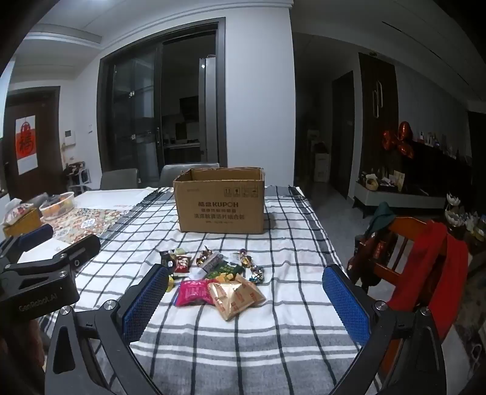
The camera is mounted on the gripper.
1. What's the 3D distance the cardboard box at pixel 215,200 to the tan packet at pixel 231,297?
I'd say 25.4 centimeters.
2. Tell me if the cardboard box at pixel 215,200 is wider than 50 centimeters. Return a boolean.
false
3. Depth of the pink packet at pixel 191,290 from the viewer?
Depth: 29.0 centimeters.
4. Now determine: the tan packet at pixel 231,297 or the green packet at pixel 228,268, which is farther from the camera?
The green packet is the more distant one.
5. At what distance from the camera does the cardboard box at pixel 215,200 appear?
Its depth is about 46.2 centimeters.
